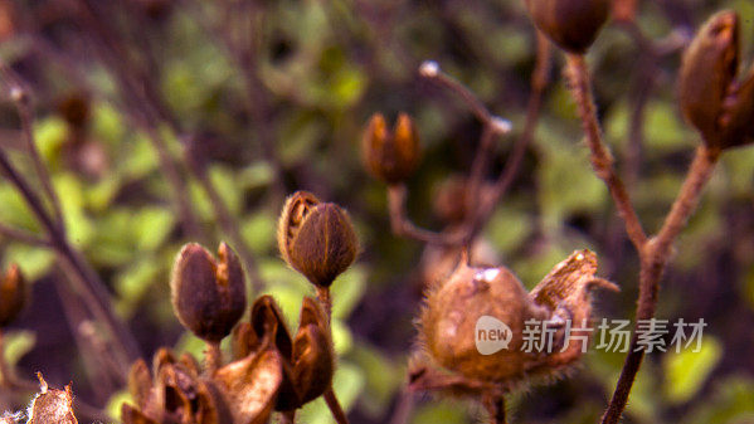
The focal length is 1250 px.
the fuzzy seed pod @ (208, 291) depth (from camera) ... 10.6 cm
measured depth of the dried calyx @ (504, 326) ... 9.4 cm
